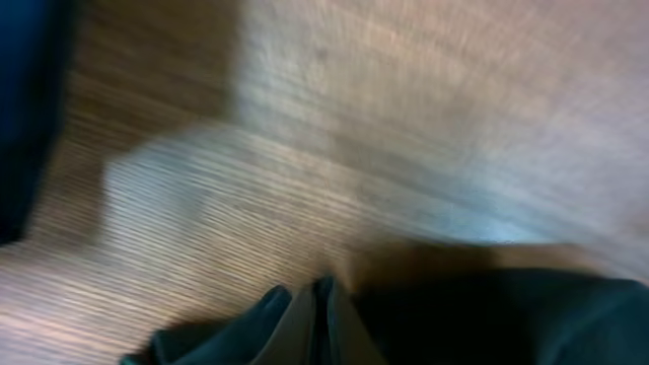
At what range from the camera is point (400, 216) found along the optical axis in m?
0.170

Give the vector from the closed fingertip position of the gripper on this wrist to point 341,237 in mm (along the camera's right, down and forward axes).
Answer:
(9, -6, 72)

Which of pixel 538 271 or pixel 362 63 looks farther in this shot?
pixel 538 271

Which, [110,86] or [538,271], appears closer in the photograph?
[110,86]

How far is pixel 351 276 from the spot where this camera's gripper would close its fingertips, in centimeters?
7.9

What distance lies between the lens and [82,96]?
0.461ft

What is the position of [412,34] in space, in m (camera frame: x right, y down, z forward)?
(0.041, -0.070, 0.154)

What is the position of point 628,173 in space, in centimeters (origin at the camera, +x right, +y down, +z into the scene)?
(17.0, -0.5, 18.3)

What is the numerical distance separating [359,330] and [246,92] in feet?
0.384

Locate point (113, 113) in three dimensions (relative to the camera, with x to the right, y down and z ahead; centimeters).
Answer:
(-9.3, -3.1, 14.3)

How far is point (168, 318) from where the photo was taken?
16.3cm

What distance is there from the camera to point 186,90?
146mm

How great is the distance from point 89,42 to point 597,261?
0.285 meters

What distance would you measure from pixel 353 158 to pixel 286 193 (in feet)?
0.120

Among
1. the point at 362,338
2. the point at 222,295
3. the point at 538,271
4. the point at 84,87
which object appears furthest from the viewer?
the point at 538,271

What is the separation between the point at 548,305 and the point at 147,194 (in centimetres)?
21.8

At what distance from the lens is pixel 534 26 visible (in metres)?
0.161

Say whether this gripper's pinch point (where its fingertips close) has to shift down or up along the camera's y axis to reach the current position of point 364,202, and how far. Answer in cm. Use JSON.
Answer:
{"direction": "up", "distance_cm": 2.4}

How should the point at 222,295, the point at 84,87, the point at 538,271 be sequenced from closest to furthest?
the point at 84,87 → the point at 222,295 → the point at 538,271

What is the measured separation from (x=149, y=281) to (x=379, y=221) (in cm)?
11.7

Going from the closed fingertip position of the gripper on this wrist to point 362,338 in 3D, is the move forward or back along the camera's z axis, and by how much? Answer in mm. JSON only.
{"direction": "back", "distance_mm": 32}

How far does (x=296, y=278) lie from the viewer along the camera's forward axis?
168 millimetres

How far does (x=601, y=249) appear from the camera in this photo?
0.190 m

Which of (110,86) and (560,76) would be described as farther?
(560,76)

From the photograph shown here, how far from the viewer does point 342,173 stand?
0.531 ft

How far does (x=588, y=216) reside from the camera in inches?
7.28

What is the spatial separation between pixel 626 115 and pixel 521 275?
104 mm
